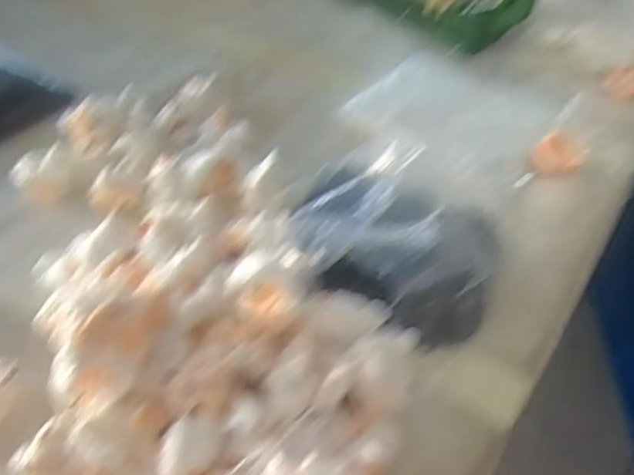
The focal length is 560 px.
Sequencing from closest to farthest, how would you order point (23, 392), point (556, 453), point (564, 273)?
point (23, 392)
point (564, 273)
point (556, 453)

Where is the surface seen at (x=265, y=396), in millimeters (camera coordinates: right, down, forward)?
(-33, 102, 360)

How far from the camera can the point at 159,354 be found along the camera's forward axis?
0.374m

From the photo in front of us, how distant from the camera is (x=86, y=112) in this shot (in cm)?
57.4

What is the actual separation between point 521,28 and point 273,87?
327 mm

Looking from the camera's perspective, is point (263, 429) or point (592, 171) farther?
point (592, 171)

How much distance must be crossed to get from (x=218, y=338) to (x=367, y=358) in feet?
0.332

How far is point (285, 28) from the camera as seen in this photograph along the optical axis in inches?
32.17

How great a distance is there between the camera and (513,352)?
1.364ft

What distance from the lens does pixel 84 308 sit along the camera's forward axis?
14.06 inches

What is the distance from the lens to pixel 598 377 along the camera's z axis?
125.6cm

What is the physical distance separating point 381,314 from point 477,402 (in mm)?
91

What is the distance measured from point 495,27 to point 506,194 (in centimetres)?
28.3

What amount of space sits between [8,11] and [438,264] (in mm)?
797

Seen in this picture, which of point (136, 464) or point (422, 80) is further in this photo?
point (422, 80)

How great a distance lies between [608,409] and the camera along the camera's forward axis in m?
1.237

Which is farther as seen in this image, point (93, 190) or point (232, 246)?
point (93, 190)

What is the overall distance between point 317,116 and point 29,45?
1.343ft

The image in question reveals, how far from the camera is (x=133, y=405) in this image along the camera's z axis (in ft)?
1.194

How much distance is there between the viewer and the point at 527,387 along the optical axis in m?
0.402

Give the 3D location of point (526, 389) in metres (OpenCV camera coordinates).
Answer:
(0.149, 0.108, 0.402)

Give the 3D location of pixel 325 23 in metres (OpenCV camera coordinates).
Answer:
(0.012, -0.315, 0.829)

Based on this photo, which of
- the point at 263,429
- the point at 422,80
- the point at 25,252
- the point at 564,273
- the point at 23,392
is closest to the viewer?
the point at 263,429
